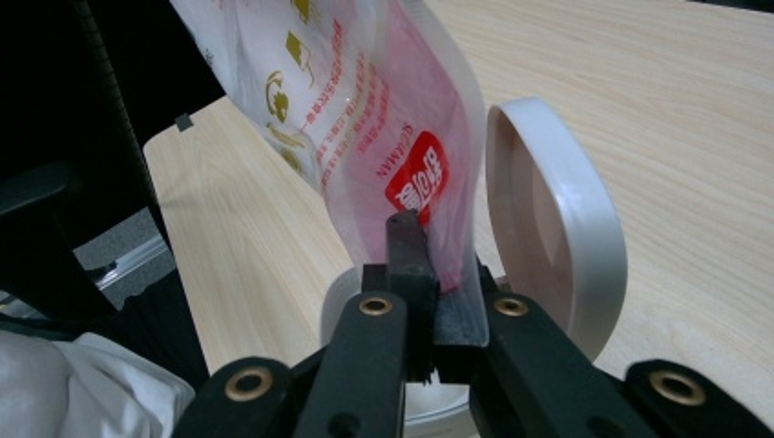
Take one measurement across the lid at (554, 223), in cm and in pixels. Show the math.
Physical size ≈ 7.0 cm
Endpoints: (514, 101), (598, 354)
Apparent size = √((598 − 514)² + (354 − 101)²) = 267 px
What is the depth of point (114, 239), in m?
1.439
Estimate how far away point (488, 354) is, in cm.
6.9
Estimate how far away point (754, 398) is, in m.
0.200
